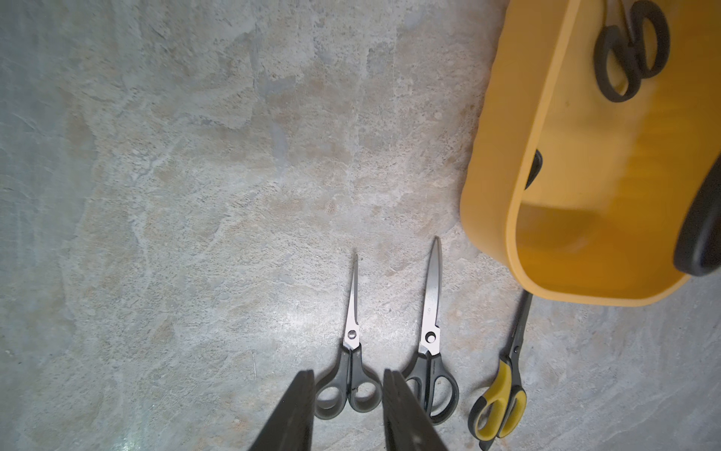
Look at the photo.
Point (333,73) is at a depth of 15.7 cm.
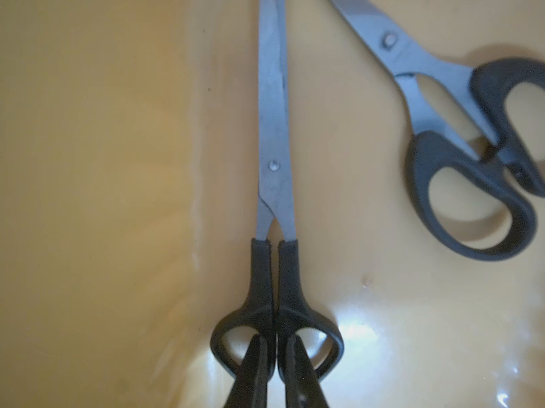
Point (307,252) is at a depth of 9.2 cm.
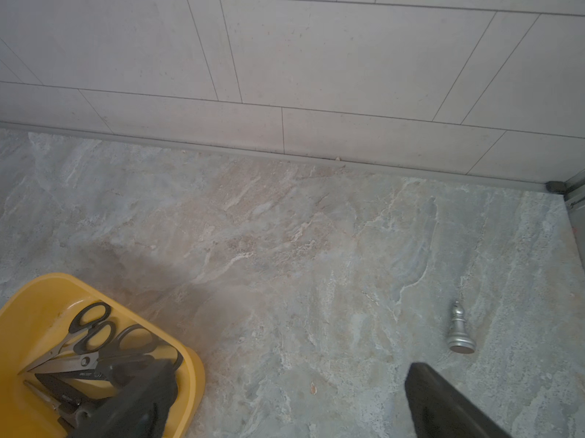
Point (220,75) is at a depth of 35.0 cm.
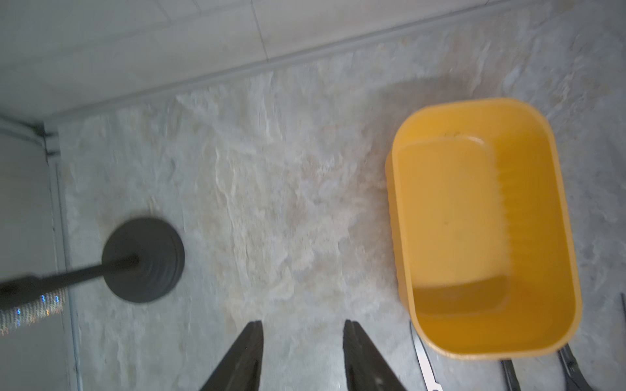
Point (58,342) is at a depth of 30.6 cm.
